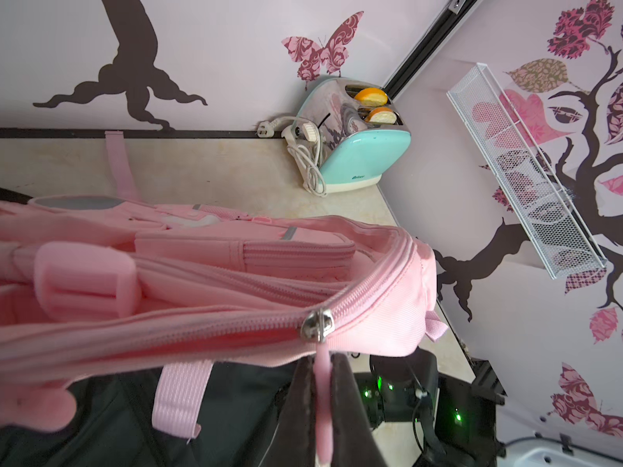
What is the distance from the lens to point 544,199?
1.717 ft

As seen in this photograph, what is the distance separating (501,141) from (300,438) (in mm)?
698

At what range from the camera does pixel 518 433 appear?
0.262 meters

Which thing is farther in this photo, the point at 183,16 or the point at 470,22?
the point at 470,22

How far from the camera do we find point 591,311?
0.518 m

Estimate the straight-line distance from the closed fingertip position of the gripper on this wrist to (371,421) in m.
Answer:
0.312

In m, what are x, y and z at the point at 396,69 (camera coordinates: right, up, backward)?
(0.233, 0.421, -0.693)

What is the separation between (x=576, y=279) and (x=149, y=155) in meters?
0.876

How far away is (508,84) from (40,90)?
0.847 m

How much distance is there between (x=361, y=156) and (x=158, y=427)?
532 millimetres

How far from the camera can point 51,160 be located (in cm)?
40.7

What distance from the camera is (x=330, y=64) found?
0.582 m

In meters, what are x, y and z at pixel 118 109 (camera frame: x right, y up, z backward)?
(-0.344, 0.207, -0.467)

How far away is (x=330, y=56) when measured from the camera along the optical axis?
56.5 centimetres

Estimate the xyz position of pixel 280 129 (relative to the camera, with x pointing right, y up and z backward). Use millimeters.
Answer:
(-78, 248, -659)

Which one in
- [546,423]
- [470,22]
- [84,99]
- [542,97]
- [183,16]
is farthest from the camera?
[470,22]

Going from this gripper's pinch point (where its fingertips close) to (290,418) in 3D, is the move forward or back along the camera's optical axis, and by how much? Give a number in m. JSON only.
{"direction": "back", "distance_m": 0.029}

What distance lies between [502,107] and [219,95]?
60.2 cm

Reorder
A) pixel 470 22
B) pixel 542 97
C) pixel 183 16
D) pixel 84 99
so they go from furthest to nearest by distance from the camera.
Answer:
pixel 470 22
pixel 542 97
pixel 84 99
pixel 183 16

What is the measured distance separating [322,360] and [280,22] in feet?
1.778

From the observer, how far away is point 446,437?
29.6cm

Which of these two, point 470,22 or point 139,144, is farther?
point 470,22

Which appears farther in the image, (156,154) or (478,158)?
(478,158)

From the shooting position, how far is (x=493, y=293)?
2.143 feet

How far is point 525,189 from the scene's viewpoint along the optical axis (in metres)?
0.545

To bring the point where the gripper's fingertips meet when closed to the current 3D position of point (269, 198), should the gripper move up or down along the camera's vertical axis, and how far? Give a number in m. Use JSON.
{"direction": "up", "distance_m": 0.120}

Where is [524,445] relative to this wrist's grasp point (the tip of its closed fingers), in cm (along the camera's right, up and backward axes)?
(20.7, -14.7, -15.9)
